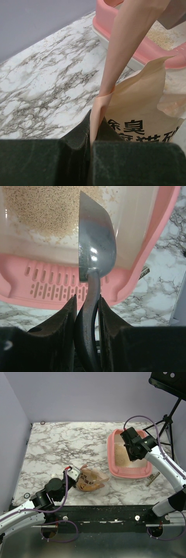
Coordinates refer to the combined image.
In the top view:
the bag @ 148,112 observed depth: 14.6 cm
point 11,80 observed depth: 55.7 cm
point 153,72 observed depth: 12.0 cm
